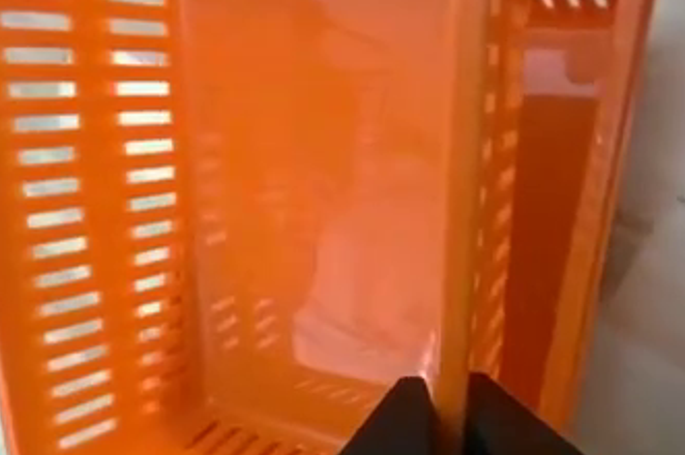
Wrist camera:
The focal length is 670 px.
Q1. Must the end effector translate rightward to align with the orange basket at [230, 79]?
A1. no

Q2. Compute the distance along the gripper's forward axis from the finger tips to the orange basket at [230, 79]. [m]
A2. 0.092m more.

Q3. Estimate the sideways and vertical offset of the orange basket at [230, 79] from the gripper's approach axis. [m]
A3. Move 0.045m left and 0.046m up.

